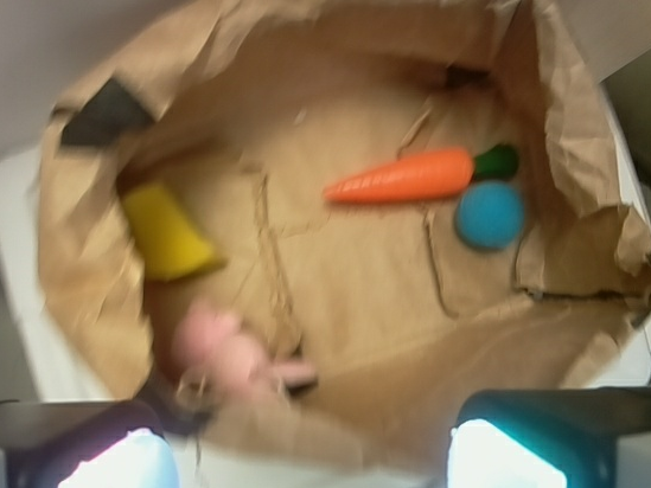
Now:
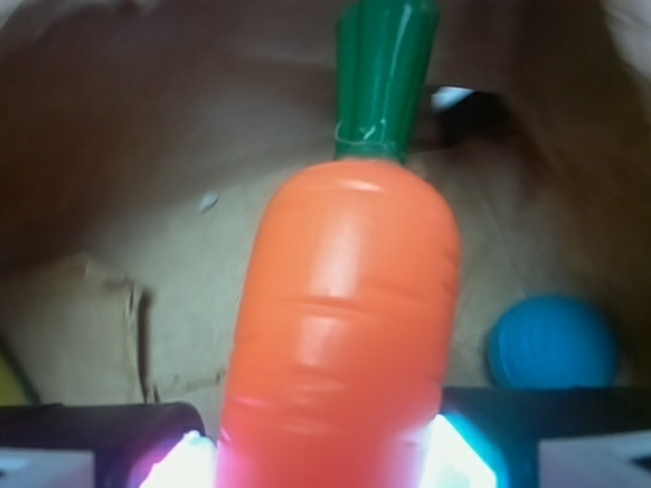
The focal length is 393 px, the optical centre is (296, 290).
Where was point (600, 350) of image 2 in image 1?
[522, 214]
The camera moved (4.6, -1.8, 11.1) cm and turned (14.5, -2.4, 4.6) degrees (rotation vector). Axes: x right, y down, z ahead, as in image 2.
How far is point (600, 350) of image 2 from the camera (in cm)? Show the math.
In image 1: (522, 214)
Lens distortion: too large to triangulate
Depth ≈ 12.5 cm
